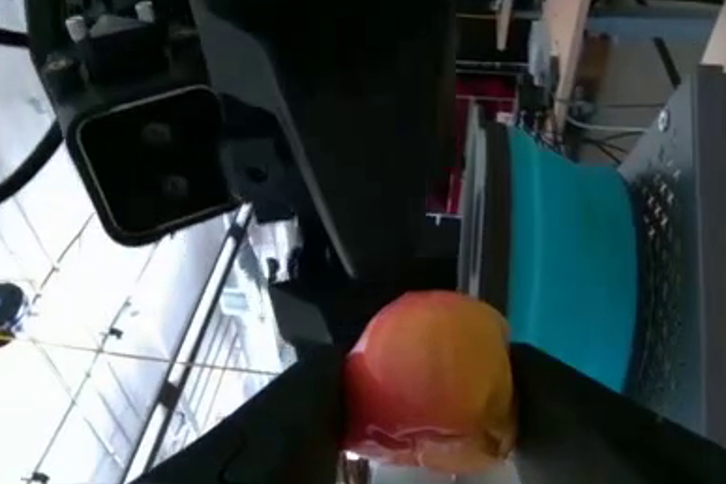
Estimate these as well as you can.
Tell me how wide the small orange fruit is. Use cm.
Answer: 2.5 cm
What depth does the camera see the small orange fruit at, in cm?
Answer: 8.5 cm
